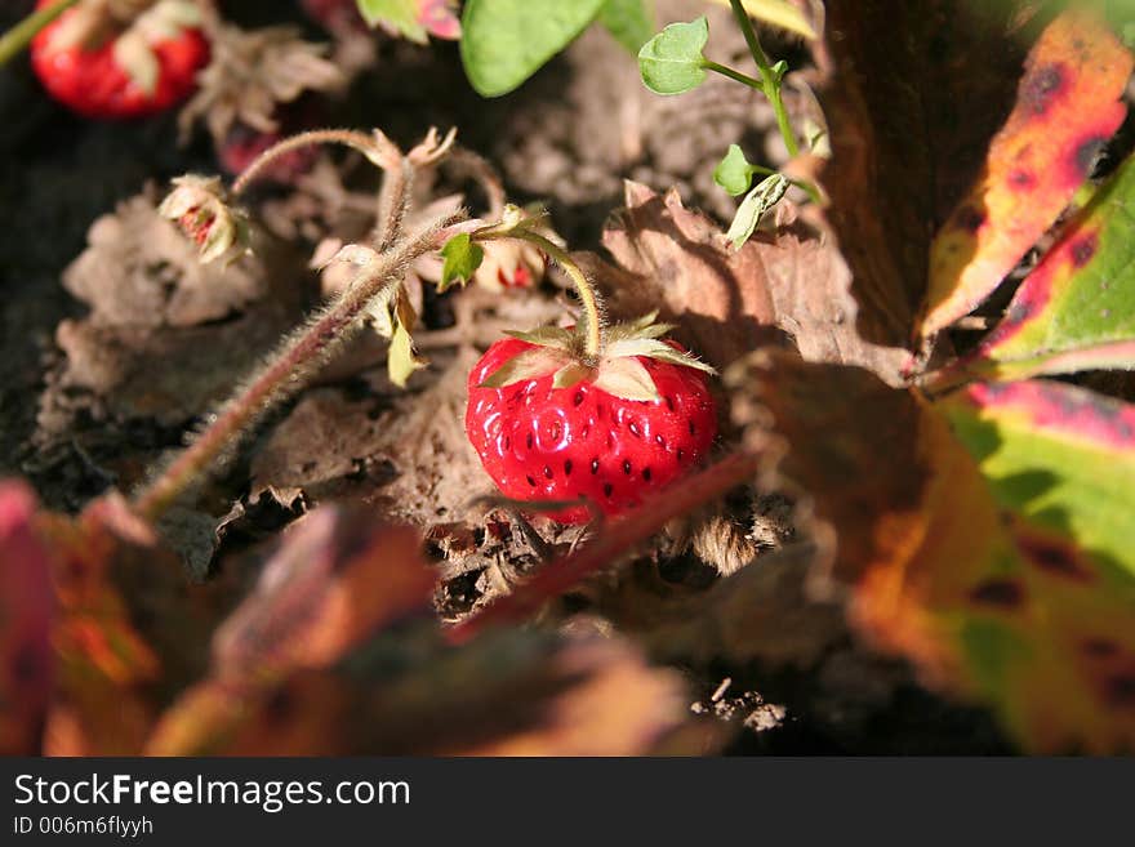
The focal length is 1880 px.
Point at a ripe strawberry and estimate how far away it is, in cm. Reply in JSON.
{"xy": [590, 417], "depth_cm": 21.3}
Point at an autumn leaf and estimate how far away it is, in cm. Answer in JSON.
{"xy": [737, 285], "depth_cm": 22.5}
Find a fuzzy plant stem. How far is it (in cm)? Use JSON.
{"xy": [284, 371], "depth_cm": 20.6}
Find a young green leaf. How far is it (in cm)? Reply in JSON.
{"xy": [675, 58], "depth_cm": 20.9}
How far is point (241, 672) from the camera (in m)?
0.16
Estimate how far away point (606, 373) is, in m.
0.21
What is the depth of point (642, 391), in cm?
21.0
